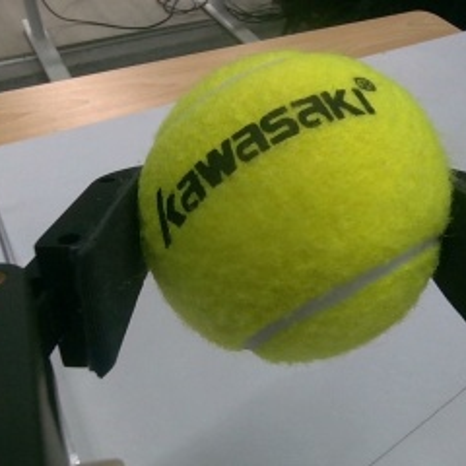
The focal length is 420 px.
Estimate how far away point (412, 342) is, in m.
0.244
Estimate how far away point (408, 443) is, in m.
0.208
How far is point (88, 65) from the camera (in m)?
1.581
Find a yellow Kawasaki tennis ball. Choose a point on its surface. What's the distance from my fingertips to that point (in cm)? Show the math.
Where the fingertips would meet: at (278, 214), depth ≈ 10.8 cm
Yellow Kawasaki tennis ball: at (296, 175), depth ≈ 6.0 cm
Ahead = object depth - fingertip depth = 6.0 - 10.8 = -4.8 cm
Right of the fingertips ≈ 0.0 cm
Down from the fingertips ≈ -0.4 cm
Total distance = sqrt(ahead^2 + right^2 + down^2) = sqrt((-4.8)^2 + 0.0^2 + (-0.4)^2) = 4.8 cm
